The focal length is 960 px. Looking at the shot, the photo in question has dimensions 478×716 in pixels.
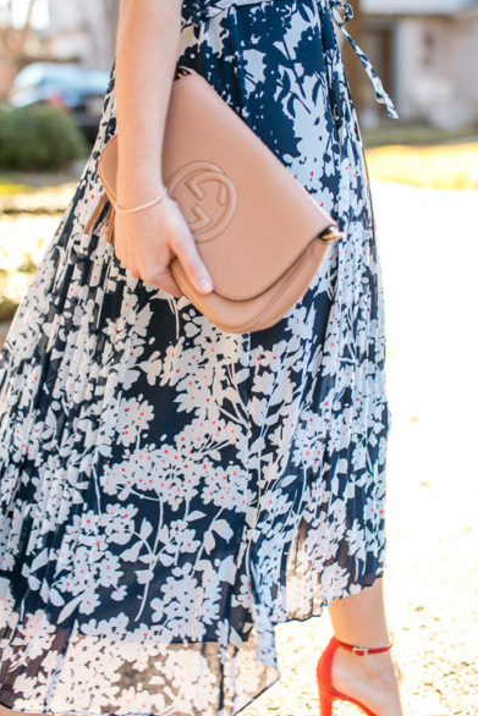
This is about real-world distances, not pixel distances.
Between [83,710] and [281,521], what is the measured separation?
450 millimetres

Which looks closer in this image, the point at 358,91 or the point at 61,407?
the point at 61,407

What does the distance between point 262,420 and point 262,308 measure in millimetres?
305

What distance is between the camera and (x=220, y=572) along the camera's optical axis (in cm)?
156

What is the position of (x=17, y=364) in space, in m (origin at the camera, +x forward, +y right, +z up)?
(1.66, -0.38, -0.01)

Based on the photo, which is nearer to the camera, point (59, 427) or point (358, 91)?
point (59, 427)

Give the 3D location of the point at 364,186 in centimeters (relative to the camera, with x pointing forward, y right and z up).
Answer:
(166, 22, 30)

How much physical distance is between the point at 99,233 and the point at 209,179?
273mm

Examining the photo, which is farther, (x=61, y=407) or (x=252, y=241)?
(x=61, y=407)

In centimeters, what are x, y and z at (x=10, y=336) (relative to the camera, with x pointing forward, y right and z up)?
(170, -41, 4)

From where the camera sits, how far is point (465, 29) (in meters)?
26.6

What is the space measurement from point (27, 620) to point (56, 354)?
1.43ft

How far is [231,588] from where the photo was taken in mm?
1569

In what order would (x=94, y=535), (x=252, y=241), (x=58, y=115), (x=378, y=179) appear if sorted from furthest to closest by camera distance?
(x=58, y=115)
(x=378, y=179)
(x=94, y=535)
(x=252, y=241)

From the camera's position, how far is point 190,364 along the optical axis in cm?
152

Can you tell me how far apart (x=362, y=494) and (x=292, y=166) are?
59 centimetres

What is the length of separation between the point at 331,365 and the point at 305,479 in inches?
7.8

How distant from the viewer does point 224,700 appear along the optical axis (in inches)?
61.7

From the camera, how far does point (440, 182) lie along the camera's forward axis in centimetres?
1091

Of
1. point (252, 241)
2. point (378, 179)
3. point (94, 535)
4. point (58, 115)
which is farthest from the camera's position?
point (58, 115)

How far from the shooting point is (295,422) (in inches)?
62.0

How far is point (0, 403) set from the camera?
5.52ft

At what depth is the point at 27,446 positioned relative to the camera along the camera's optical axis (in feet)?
5.26
